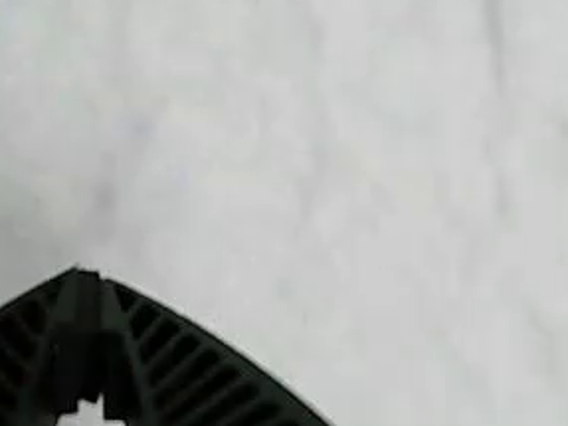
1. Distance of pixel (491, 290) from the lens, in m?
It's roughly 0.150 m from the lens.
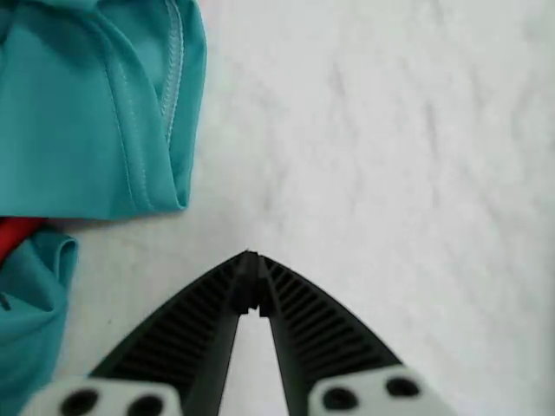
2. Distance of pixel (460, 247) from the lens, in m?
It's roughly 0.146 m from the lens.
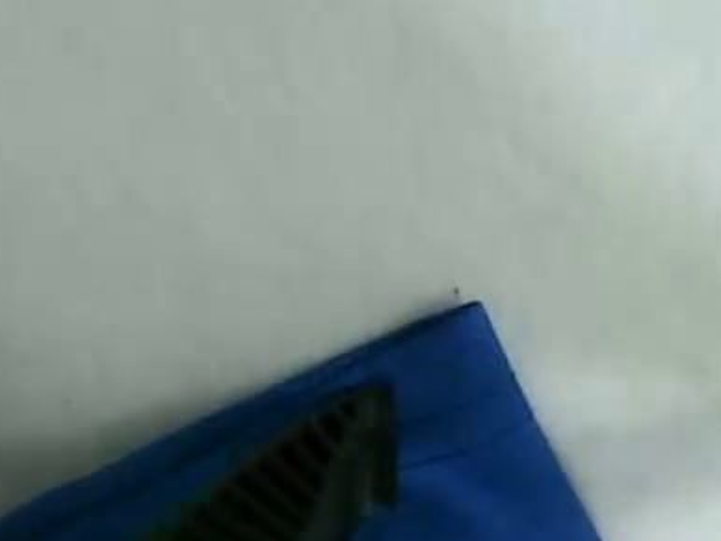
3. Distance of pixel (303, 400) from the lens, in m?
It's roughly 0.126 m from the lens.
